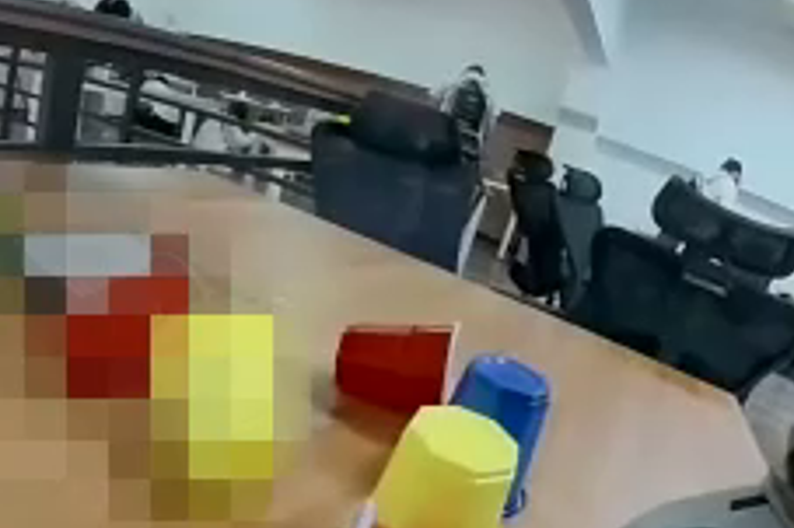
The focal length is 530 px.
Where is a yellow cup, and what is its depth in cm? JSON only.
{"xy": [449, 477], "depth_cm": 19.1}
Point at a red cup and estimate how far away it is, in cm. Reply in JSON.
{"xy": [386, 365], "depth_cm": 33.8}
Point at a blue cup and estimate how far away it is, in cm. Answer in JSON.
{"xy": [498, 389], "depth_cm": 27.1}
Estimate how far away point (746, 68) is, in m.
4.017
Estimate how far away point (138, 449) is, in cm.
24.0
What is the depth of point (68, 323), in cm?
24.1
